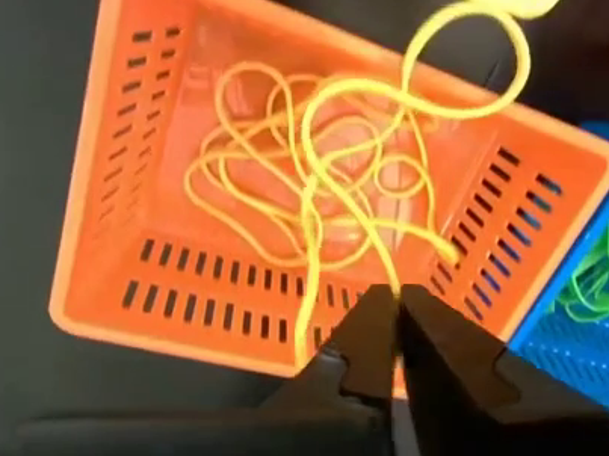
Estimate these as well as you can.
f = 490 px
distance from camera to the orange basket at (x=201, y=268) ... 0.200 metres
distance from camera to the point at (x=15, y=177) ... 0.192 metres
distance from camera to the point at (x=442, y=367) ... 0.071 metres
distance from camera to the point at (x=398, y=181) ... 0.201 metres
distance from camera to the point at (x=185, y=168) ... 0.192 metres
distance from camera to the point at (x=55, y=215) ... 0.200 metres
